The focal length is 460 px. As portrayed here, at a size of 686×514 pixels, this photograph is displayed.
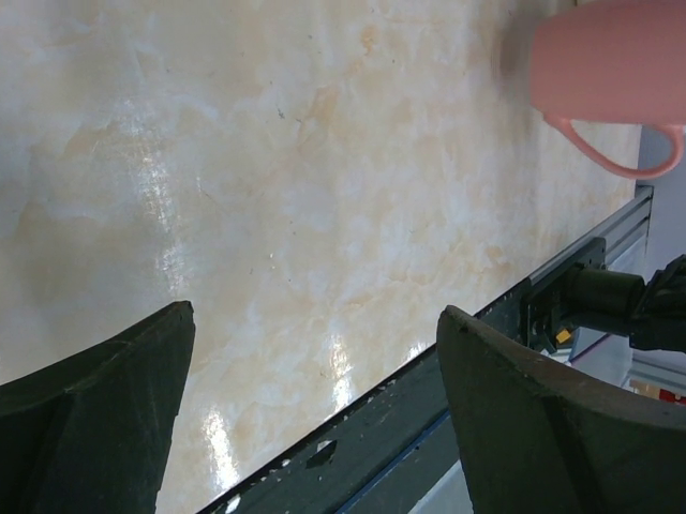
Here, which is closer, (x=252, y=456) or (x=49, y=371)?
(x=49, y=371)

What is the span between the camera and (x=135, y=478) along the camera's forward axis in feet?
0.33

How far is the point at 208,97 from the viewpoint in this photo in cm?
18.8

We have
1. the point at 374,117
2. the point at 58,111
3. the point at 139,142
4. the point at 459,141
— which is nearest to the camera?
the point at 58,111

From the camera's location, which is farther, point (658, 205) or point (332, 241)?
point (658, 205)

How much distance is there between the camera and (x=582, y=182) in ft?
1.67

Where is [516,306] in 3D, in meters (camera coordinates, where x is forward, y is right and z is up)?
(0.438, 0.158, -0.046)

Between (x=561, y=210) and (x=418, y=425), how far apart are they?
0.27m

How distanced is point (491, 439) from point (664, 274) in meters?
0.42

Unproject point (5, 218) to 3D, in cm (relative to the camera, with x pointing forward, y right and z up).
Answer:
(14.3, -11.1, 1.2)

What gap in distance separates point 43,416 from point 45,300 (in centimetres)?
11.0

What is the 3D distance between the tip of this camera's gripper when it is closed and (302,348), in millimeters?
108

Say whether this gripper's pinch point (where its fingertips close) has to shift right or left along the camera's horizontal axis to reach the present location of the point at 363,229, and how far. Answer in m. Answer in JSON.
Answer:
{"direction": "right", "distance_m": 0.022}

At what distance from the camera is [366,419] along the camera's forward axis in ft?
0.99

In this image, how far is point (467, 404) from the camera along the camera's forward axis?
4.79 inches

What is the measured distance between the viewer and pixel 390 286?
0.978ft

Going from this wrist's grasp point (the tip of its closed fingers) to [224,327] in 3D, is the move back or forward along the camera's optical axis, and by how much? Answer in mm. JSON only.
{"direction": "forward", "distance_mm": 64}

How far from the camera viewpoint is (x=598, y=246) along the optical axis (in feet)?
1.81

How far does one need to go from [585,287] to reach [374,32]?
1.140 feet

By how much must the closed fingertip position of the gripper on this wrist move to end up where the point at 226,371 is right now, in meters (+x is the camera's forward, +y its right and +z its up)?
(0.069, -0.045, -0.035)

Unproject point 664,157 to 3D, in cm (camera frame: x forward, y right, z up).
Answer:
(67.6, 44.9, 13.9)

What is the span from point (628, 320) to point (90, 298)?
0.45 metres

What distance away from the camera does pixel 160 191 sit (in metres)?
0.18

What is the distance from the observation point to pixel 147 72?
0.17 m

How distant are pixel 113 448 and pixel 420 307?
0.26 m

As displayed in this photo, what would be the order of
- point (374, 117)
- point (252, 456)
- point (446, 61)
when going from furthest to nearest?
point (446, 61)
point (374, 117)
point (252, 456)

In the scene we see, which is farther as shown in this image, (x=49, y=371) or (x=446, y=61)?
(x=446, y=61)
